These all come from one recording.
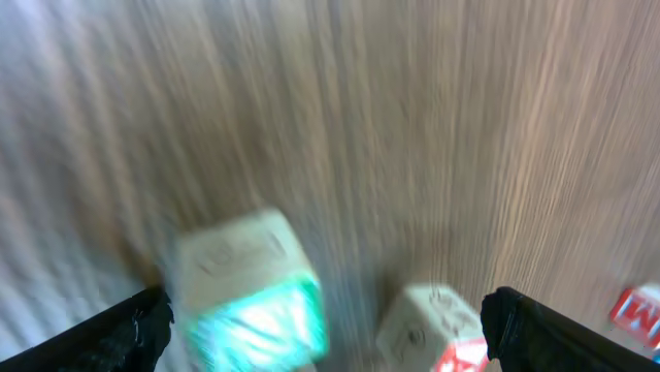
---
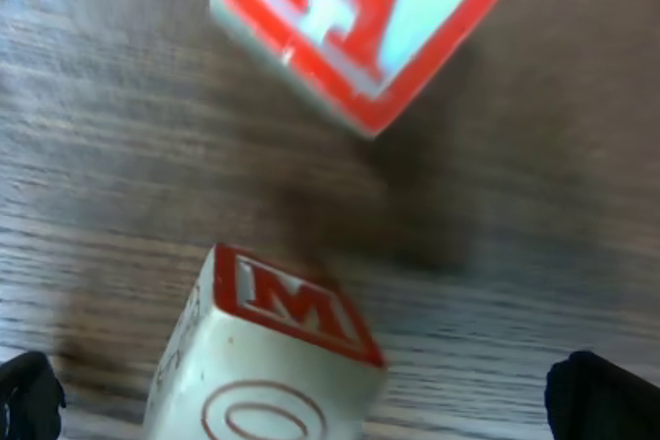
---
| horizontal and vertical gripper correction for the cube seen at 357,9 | right by 1cm; up by 6cm |
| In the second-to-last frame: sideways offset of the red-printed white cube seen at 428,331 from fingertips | right by 4cm |
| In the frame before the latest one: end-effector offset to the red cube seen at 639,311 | right by 22cm; down by 11cm; forward by 10cm |
